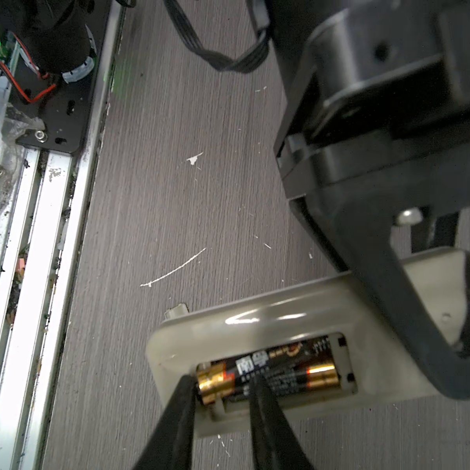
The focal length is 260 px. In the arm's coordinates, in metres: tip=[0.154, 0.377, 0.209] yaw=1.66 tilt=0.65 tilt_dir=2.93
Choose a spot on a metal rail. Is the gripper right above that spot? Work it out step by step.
Metal rail: pixel (36, 244)
Going straight down, the gripper lands at: (221, 388)
Error right in the picture ≈ -0.143 m
Error up in the picture ≈ 0.071 m
Picture right, in the arm's axes = (cos(yaw), sin(yaw)) = (cos(1.66), sin(1.66)) = (-0.089, 0.996)
Picture up, in the arm's axes = (-sin(yaw), cos(yaw)) = (-0.996, -0.089)
Move = error right × picture right + error up × picture up = -0.143 × (-0.089, 0.996) + 0.071 × (-0.996, -0.089) = (-0.058, -0.149) m
New position = tip + move = (0.154, 0.377) + (-0.058, -0.149) = (0.096, 0.228) m
Distance to move = √((-0.058)² + (-0.149)²) = 0.160 m
Lined up (within 0.02 m)? 0.160 ≥ 0.02, so no
